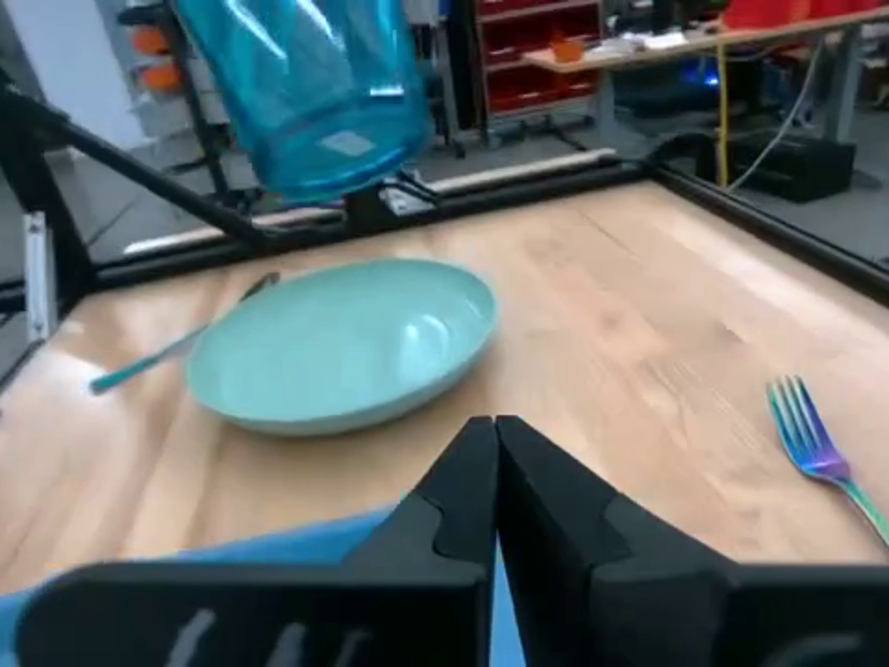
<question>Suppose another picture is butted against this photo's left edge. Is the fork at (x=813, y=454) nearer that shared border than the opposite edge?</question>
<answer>No.</answer>
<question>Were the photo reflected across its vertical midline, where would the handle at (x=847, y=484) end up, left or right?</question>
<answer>Left.</answer>
